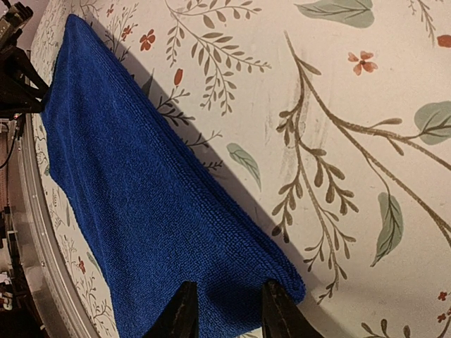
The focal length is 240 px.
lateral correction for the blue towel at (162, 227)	left
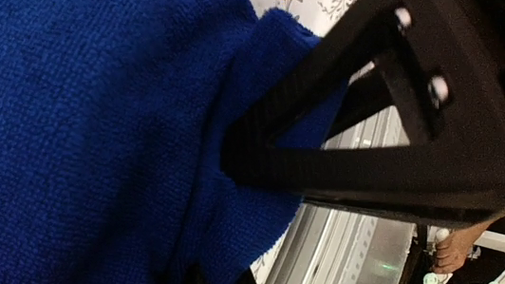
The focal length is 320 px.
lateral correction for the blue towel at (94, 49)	left
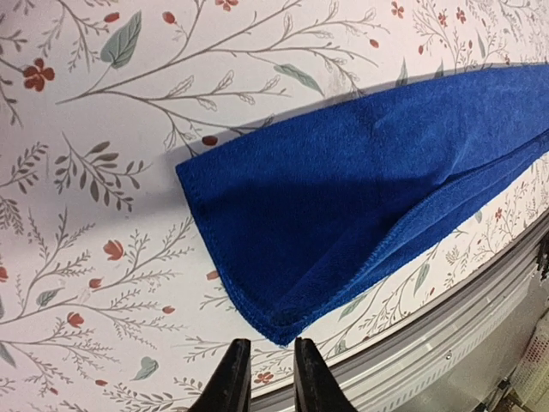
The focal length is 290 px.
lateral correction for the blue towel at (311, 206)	right
